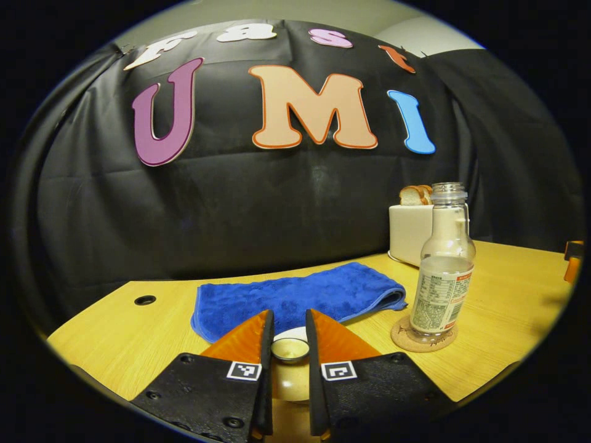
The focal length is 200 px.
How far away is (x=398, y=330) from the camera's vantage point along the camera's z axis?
18.1cm

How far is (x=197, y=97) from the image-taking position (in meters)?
0.366

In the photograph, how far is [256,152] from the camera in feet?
1.382

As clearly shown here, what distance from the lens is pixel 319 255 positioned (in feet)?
1.592

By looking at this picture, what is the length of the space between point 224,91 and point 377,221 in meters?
0.571

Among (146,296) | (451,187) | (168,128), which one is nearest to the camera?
(451,187)

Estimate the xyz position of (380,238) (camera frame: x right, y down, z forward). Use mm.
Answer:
(238, 52, 514)

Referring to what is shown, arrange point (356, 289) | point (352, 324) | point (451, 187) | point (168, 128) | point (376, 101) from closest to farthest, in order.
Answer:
point (451, 187) → point (352, 324) → point (356, 289) → point (168, 128) → point (376, 101)

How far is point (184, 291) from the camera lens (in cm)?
35.7

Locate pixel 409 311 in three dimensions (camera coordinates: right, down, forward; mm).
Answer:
(163, 144, 219)

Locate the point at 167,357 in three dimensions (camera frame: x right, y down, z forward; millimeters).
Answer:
(-150, 180, 138)

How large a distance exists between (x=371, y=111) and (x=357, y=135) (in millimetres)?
129

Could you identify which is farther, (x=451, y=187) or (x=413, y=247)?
(x=413, y=247)

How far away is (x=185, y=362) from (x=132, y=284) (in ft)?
1.629

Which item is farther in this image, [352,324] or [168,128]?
[168,128]

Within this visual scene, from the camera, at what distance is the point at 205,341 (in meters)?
0.189

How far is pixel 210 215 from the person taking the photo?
16.47 inches

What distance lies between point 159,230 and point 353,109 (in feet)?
2.070

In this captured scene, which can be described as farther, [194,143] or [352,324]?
[194,143]

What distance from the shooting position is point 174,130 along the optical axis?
333 millimetres

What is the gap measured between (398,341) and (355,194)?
39.8 centimetres

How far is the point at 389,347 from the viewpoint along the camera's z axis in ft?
0.512

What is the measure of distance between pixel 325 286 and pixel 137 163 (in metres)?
0.536
